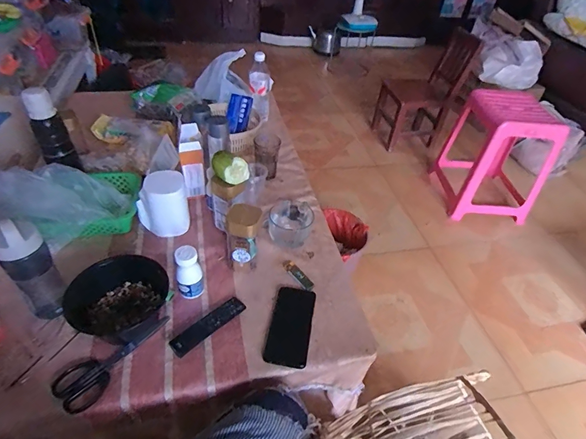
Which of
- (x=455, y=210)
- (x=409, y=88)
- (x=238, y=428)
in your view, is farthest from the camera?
(x=409, y=88)

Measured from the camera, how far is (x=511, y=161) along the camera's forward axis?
6.520 ft

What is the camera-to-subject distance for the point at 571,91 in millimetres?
1919

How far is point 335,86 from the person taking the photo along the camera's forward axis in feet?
8.869

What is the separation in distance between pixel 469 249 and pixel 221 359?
123.5 centimetres

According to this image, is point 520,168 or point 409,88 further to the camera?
point 409,88

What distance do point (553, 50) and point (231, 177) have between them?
2.137 metres

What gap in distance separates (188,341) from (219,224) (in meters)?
0.302

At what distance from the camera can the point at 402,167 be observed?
74.76 inches

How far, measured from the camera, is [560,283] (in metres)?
1.391

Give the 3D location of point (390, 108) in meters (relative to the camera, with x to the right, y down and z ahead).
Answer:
(0.560, -0.639, 2.109)

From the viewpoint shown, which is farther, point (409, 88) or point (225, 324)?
point (409, 88)

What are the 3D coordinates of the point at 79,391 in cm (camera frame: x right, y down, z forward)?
(-33.4, 26.9, 57.6)

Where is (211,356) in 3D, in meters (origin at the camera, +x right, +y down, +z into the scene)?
(-0.142, 0.237, 0.638)

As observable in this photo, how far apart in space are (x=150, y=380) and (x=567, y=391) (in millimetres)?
1149

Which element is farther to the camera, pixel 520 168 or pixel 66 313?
pixel 520 168

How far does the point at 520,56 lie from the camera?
196.9 centimetres

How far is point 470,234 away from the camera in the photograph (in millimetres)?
1576

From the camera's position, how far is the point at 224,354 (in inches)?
25.60

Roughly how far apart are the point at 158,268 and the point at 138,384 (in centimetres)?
21.4

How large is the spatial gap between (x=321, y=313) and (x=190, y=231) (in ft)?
1.181

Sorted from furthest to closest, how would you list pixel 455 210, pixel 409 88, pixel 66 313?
pixel 409 88 → pixel 455 210 → pixel 66 313

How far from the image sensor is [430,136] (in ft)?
6.597
